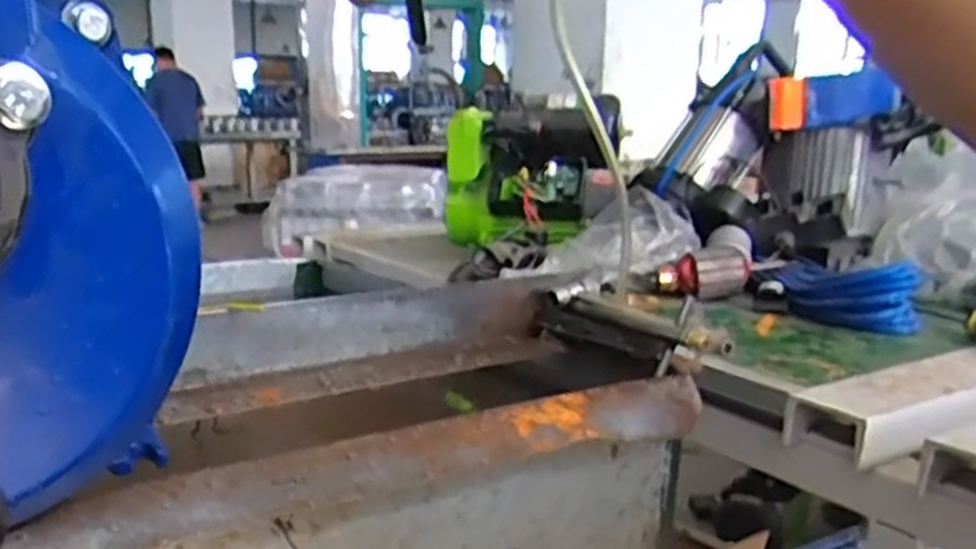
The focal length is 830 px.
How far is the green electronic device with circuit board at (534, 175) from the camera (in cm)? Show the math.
Edge pixels: (446, 144), (619, 144)
Real span: about 24.2 cm
Apparent span = 619 - 446 = 173 px
Depth = focal length * real span / apparent span = 830 * 24.2 / 173 = 116.1 cm
